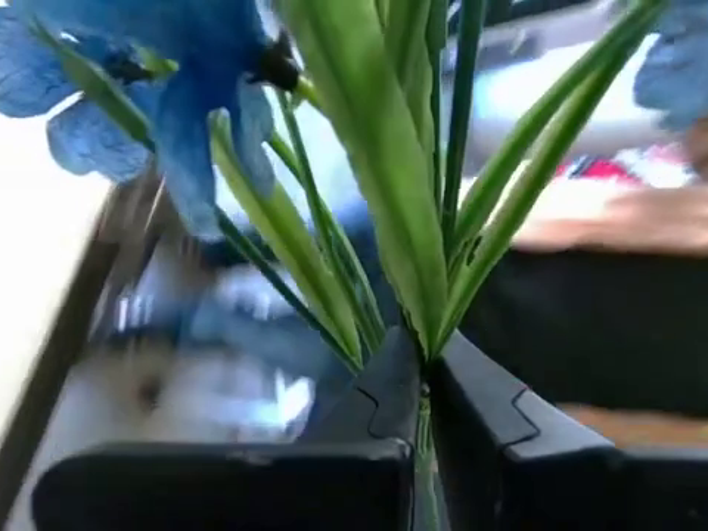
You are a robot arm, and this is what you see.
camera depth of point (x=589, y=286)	53.8 cm
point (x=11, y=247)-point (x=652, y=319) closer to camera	Point (x=11, y=247)
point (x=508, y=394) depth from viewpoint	7.2 cm
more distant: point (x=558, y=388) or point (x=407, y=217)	Point (x=558, y=388)
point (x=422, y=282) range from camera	9.5 cm
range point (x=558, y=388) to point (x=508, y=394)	50.9 cm
